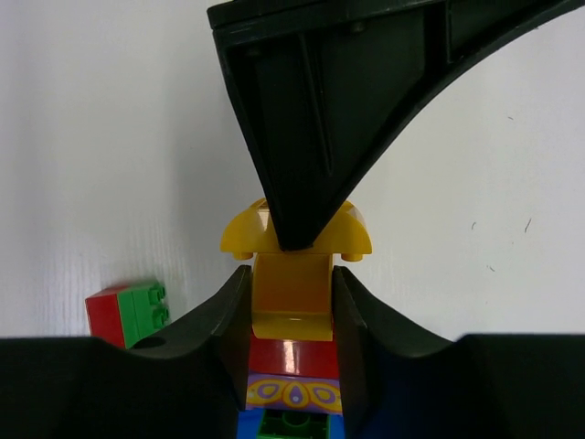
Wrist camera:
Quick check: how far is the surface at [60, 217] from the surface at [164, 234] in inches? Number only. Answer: 2.8
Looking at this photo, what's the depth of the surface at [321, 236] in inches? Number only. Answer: 5.7
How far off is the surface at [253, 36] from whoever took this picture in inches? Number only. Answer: 3.7
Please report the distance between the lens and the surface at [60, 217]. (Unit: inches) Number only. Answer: 9.8
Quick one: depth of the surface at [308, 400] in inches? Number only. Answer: 6.4
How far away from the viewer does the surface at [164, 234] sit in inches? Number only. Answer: 10.2
